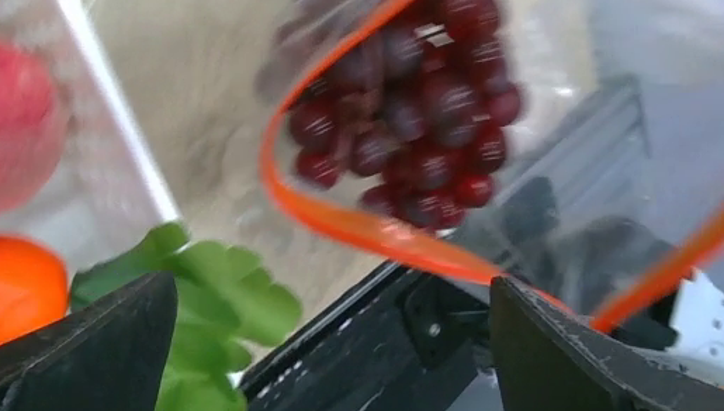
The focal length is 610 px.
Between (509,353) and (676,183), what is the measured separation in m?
0.640

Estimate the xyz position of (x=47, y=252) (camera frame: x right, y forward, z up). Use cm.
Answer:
(-11.6, 22.2, -1.7)

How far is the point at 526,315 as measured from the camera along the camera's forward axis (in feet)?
0.374

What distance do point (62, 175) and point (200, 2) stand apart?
0.117 m

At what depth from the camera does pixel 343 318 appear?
1.355 ft

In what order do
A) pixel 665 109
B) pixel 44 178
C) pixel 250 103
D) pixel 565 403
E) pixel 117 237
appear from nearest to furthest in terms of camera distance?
pixel 565 403 → pixel 44 178 → pixel 117 237 → pixel 250 103 → pixel 665 109

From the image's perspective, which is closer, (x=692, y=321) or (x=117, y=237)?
(x=117, y=237)

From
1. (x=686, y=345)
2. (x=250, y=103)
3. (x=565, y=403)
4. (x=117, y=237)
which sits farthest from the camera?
(x=686, y=345)

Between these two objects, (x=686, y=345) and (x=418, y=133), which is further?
(x=686, y=345)

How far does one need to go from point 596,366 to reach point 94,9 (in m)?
0.285

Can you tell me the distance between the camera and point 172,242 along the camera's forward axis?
24.1 centimetres

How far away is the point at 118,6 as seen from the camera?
0.296 meters

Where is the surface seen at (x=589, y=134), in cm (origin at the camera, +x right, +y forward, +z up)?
(22.6, 59.9, 7.1)

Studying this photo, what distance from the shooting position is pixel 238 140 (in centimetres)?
34.8

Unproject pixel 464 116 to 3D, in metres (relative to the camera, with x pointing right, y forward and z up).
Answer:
(0.036, 0.214, 0.032)

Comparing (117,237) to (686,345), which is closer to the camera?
(117,237)

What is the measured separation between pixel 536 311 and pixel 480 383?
16.79 inches

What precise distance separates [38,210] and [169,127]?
3.00 inches

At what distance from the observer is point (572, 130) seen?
57.9 centimetres

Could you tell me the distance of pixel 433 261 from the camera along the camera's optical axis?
0.682ft

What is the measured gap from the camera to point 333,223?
0.666 feet

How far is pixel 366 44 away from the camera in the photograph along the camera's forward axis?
206mm

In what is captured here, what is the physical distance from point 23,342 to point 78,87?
0.159 metres
